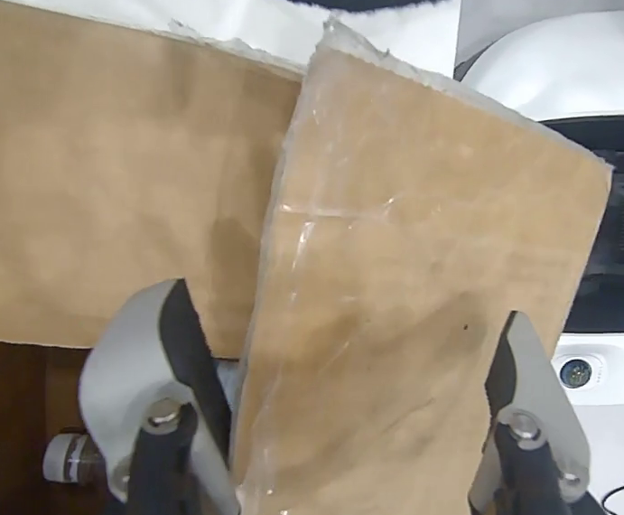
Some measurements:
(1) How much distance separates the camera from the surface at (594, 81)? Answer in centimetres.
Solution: 54.9 cm
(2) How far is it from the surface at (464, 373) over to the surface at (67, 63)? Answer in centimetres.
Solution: 16.0 cm
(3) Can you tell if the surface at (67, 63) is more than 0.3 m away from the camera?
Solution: no
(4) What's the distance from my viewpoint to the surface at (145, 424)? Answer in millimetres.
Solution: 85 mm
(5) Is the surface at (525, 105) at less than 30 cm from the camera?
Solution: no
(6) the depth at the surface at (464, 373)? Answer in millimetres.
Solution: 140 mm
